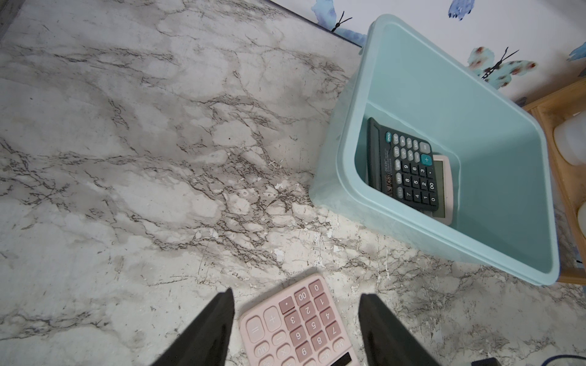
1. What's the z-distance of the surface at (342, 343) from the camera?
258 mm
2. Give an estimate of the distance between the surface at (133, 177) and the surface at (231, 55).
217 mm
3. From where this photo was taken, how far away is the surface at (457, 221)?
338 mm
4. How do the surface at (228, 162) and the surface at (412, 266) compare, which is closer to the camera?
the surface at (228, 162)
